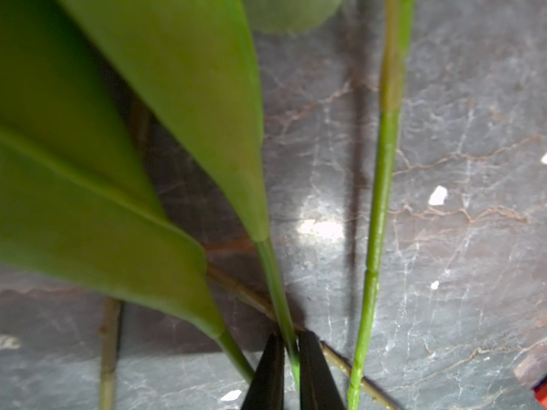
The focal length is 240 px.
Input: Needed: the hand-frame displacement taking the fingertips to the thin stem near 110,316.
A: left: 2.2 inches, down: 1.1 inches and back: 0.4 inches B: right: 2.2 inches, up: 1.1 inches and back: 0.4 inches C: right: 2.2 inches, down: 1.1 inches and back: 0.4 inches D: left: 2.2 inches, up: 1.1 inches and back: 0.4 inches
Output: D
